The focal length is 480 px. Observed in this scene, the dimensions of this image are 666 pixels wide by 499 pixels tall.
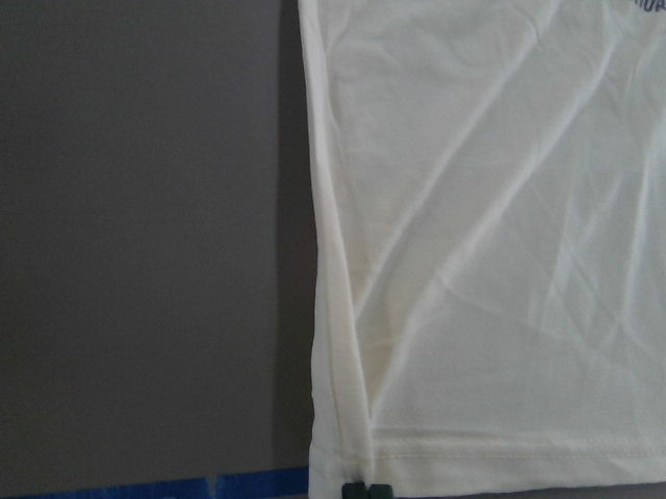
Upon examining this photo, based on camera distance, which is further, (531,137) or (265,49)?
(531,137)

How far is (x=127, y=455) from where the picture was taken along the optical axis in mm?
173

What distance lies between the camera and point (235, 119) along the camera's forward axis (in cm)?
19.3

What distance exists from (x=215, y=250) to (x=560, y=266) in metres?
0.153

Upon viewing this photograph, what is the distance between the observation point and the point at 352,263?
0.649 feet

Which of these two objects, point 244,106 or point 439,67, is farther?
point 439,67

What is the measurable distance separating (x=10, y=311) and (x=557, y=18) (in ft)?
0.867

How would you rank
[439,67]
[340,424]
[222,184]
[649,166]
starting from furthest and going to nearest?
[649,166] → [439,67] → [222,184] → [340,424]

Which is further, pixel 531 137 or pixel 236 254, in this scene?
pixel 531 137

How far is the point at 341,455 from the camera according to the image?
0.166 meters

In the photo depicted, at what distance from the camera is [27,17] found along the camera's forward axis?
0.179 metres

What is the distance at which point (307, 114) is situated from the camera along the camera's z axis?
200mm

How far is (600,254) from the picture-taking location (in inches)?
8.91

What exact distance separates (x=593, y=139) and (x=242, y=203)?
0.552 ft

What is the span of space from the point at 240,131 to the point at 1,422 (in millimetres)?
134

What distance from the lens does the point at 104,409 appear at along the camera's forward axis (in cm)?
17.2

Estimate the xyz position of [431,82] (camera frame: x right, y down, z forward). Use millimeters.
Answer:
(43, -75, 213)

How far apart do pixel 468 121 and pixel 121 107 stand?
0.145 m

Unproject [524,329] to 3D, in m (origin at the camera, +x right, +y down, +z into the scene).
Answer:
(0.084, 0.034, 0.214)

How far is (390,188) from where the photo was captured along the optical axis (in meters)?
0.204

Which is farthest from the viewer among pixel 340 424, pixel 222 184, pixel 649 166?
pixel 649 166

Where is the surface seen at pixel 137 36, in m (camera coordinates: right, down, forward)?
(-0.076, -0.084, 0.187)

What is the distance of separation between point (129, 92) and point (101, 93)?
0.010 meters
